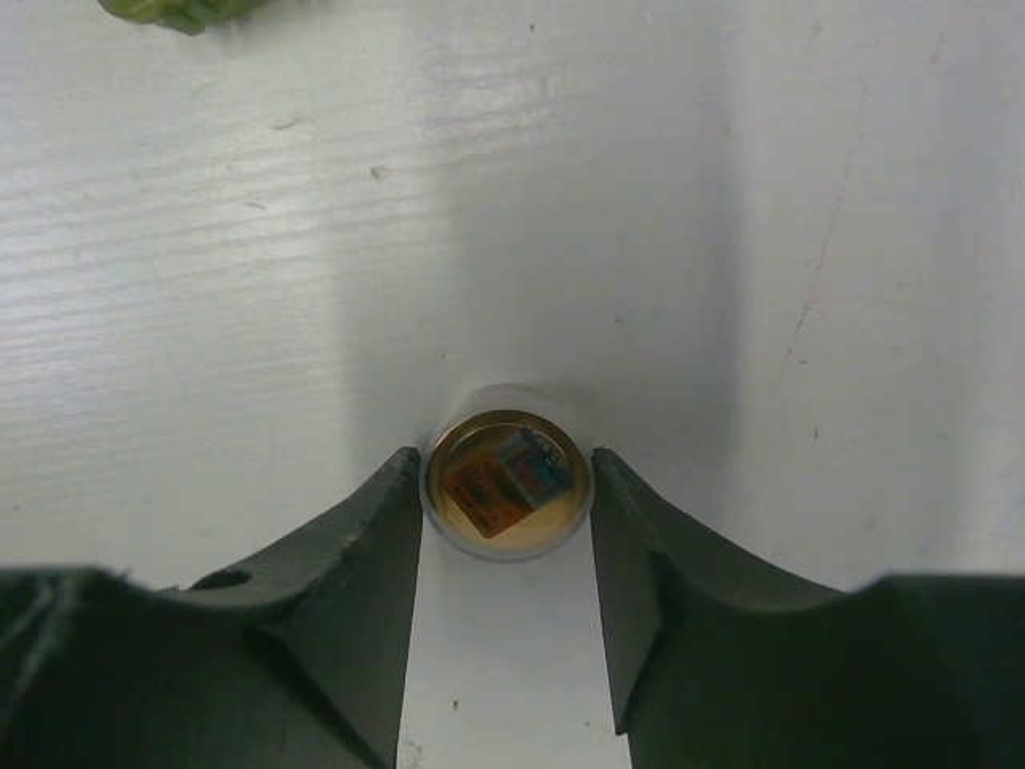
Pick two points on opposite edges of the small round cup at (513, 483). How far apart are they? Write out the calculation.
Physical size: about 3.8 cm
Edge pixels: (447, 423), (571, 535)
Size in the image = sqrt((571 - 447)^2 + (535 - 423)^2) = 167 px
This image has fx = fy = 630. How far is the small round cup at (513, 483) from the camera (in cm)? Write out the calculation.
Distance = focal length * physical size / size in the image = 630 * 3.8 / 167 = 14.3 cm
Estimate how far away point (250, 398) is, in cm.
14.7
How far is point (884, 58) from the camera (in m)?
0.123
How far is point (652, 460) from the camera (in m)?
0.149
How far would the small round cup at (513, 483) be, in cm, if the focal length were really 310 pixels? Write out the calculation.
Distance = focal length * physical size / size in the image = 310 * 3.8 / 167 = 7.1 cm
